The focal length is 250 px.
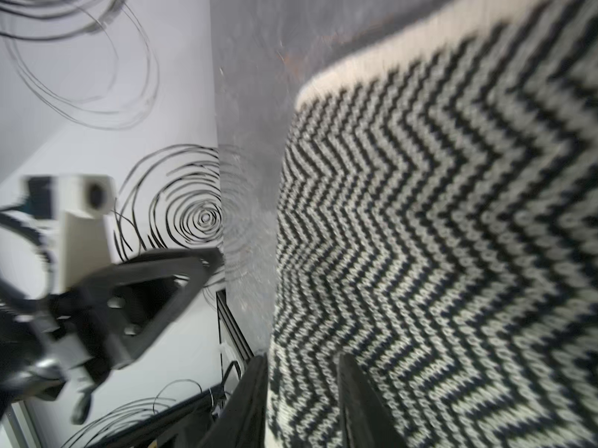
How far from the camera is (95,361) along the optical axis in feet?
0.54

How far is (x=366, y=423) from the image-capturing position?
6.3cm

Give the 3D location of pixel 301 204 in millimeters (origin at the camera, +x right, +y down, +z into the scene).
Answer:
(2, -13, 175)

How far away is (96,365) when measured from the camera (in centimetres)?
16.6

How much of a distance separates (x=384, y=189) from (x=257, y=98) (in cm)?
23.6

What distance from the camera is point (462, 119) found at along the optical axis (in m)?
0.10

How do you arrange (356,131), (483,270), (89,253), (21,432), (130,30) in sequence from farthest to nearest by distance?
(21,432)
(130,30)
(89,253)
(356,131)
(483,270)

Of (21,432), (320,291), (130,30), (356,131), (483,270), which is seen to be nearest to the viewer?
(483,270)

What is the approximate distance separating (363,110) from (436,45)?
0.129 ft

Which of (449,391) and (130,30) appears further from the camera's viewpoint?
(130,30)

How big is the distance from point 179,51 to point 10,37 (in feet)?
0.74

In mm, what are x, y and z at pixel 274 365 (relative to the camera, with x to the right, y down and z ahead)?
(-17, 90, 172)

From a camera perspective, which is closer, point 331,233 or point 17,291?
point 331,233

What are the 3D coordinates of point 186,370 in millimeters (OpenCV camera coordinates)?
(-303, 369, 686)

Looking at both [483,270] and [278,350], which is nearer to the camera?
[483,270]

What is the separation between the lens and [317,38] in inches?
7.69

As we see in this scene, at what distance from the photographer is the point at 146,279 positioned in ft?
0.59

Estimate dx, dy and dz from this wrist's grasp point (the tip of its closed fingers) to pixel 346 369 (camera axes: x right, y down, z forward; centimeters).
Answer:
(1.4, -0.4, -1.0)

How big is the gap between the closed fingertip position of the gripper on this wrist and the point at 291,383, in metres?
0.08

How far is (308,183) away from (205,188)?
17.84 inches

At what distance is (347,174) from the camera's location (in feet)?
0.47

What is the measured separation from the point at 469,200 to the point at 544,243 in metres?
0.03

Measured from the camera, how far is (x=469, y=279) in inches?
4.13

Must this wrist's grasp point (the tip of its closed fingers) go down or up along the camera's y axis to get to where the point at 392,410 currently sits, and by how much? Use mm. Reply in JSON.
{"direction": "down", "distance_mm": 43}

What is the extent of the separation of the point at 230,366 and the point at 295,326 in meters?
0.59

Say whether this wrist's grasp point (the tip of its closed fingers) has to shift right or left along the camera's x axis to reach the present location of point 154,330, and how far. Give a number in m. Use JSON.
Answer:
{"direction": "left", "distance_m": 0.103}

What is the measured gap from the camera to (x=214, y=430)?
0.06 metres
